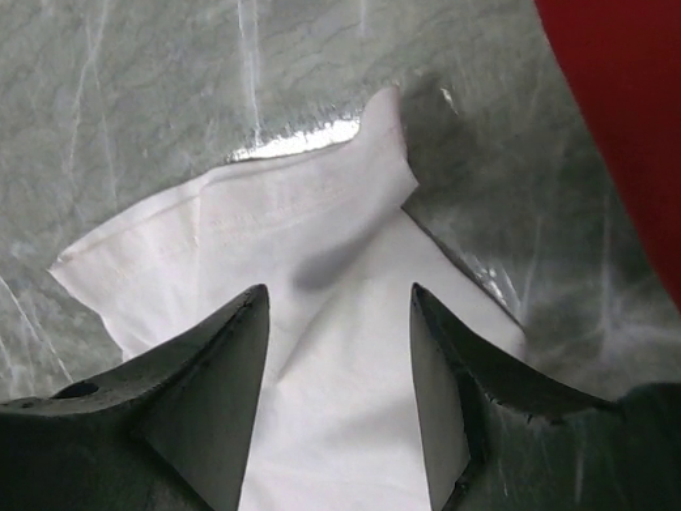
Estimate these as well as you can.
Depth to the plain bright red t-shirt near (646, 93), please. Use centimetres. about 8.5 cm
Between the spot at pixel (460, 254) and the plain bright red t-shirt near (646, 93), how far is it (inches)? about 3.4 in
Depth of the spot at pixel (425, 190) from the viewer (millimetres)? about 161 mm
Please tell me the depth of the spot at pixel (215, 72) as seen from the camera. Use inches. about 7.0 in
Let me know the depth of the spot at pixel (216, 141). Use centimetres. about 18.9 cm
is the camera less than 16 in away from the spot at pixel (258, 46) yes
